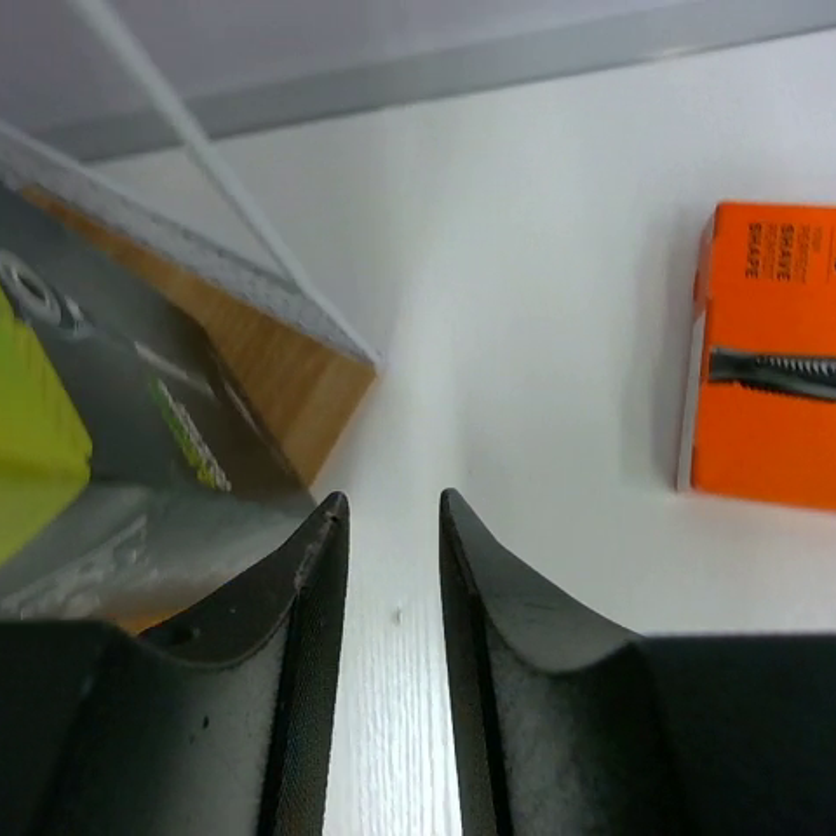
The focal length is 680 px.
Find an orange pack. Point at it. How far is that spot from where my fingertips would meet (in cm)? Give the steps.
Where the fingertips would meet: pixel (387, 506), depth ≈ 14.9 cm
Orange pack: pixel (815, 349), depth ≈ 21.4 cm
Forward = object depth - fingertip depth = 21.4 - 14.9 = 6.5 cm
Right of the fingertips ≈ 13.5 cm
Down from the fingertips ≈ -4.1 cm
Distance = sqrt(forward^2 + right^2 + down^2) = sqrt(6.5^2 + 13.5^2 + (-4.1)^2) = 15.5 cm
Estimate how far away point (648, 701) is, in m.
0.035
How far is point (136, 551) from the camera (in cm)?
14.6
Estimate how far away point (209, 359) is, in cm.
24.1
